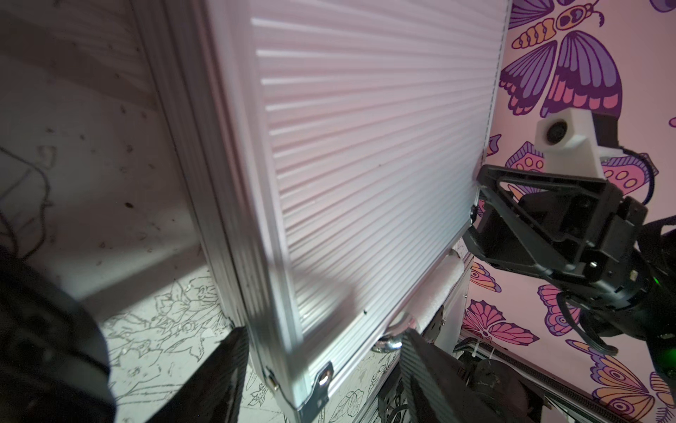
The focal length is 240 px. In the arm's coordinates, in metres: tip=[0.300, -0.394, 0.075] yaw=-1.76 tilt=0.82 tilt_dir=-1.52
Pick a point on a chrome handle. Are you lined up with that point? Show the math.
Chrome handle: pixel (388, 344)
Where the gripper would land if lowered vertically: (327, 340)
Gap right in the picture ≈ 0.044 m
Gap up in the picture ≈ -0.030 m
Picture right, in the arm's axes = (cos(yaw), sin(yaw)) = (cos(-1.76), sin(-1.76)) = (-0.188, -0.982)
Picture up, in the arm's axes = (-sin(yaw), cos(yaw)) = (0.982, -0.188)
Move = gap right · picture right + gap up · picture up = 0.044 · (-0.188, -0.982) + (-0.030) · (0.982, -0.188) = (-0.038, -0.038) m
New position = tip + move = (0.300, -0.394) + (-0.038, -0.038) = (0.262, -0.432) m
Distance to move = √((-0.038)² + (-0.038)²) = 0.054 m
Lined up (within 0.02 m)? 0.054 ≥ 0.02, so no
